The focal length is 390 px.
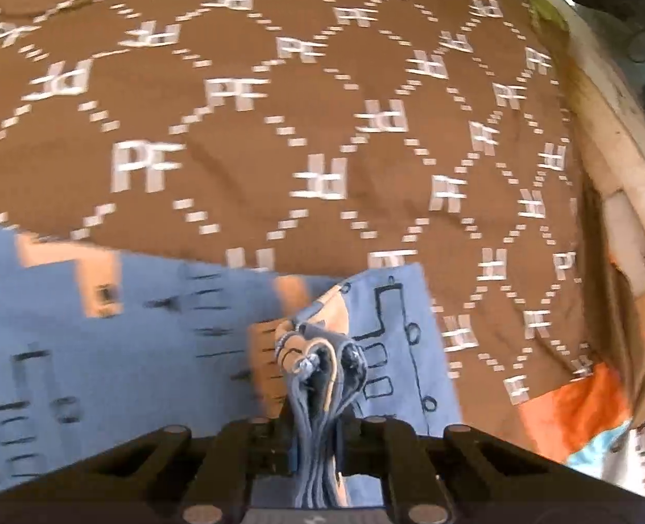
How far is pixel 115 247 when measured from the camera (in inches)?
6.21

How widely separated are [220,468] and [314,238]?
6.36 inches

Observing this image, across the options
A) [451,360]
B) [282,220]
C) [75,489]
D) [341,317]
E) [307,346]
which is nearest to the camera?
[75,489]

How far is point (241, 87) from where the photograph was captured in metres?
0.205

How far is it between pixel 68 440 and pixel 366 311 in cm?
14.8

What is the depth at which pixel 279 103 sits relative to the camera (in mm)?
215

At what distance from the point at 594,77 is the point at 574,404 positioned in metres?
0.456

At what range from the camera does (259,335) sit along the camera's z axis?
18.4 centimetres

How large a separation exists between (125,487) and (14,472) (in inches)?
4.05

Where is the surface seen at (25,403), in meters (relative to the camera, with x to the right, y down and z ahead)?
(-0.123, 0.054, 0.116)

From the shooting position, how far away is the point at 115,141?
0.163 m

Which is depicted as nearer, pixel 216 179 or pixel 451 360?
pixel 216 179

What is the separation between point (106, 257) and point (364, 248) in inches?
5.91

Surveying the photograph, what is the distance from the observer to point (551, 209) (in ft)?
1.032

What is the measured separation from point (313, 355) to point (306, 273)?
0.083 m

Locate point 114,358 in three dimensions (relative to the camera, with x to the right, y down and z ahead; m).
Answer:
(-0.087, 0.038, 0.141)

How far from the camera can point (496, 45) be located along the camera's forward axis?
30.7cm

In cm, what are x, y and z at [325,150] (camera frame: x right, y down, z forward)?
(0.2, -6.7, 22.6)

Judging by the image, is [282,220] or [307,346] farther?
[282,220]

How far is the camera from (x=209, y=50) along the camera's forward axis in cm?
20.7

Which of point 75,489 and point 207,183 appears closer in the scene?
point 75,489

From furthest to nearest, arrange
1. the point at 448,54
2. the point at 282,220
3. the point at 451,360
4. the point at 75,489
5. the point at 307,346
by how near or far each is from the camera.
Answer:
the point at 448,54
the point at 451,360
the point at 282,220
the point at 307,346
the point at 75,489

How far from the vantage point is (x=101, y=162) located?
6.26 inches
